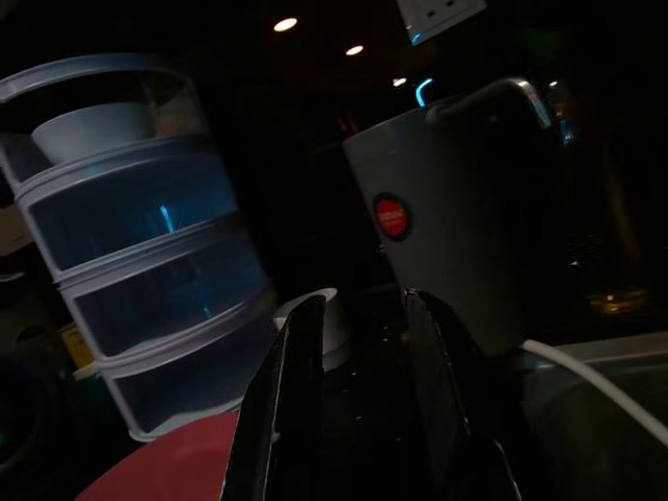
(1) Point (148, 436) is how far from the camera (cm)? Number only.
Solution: 49.1
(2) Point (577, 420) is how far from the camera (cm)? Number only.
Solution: 35.3
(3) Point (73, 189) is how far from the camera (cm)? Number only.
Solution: 48.3
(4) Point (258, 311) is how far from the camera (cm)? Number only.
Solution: 55.6
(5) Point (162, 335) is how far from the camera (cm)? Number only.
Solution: 50.6
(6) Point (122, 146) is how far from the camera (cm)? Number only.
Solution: 49.3
